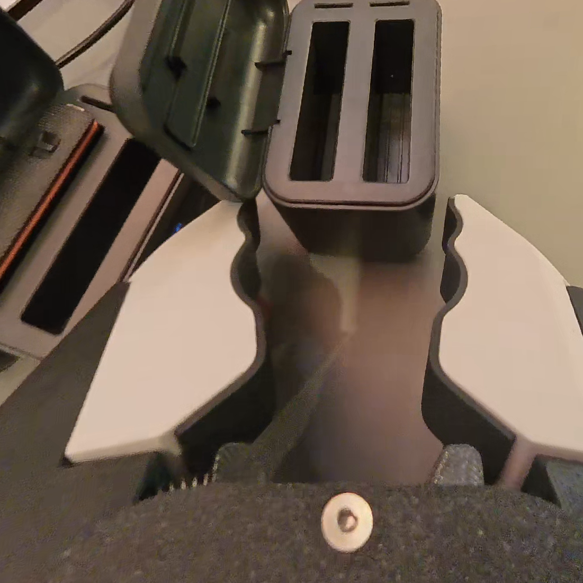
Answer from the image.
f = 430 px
### What's the camera depth reading for pixel column 412, row 524?
Options: 0.6 inches | 2.0 inches | 1.1 inches
2.0 inches

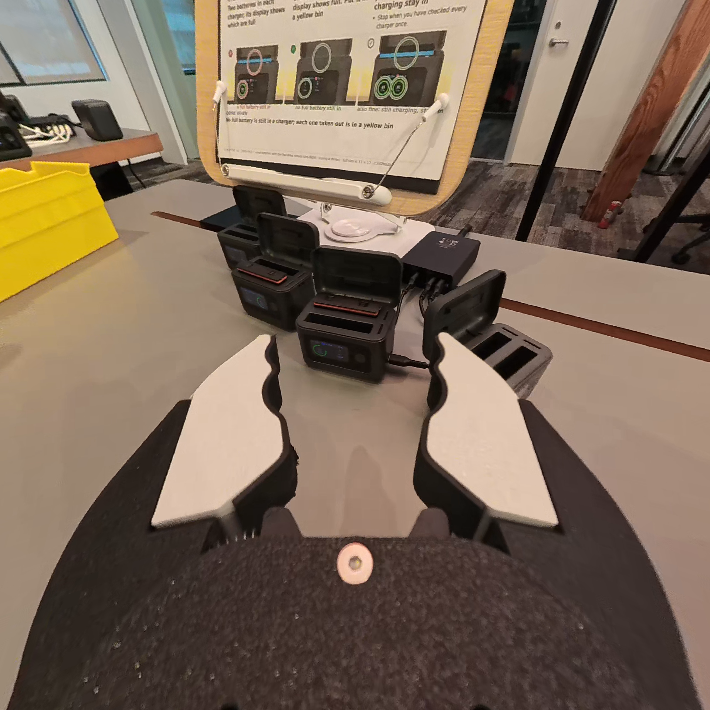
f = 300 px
### What's the camera depth reading for pixel column 656, row 324?
Options: 5.6 inches | 11.6 inches | 2.7 inches
11.6 inches

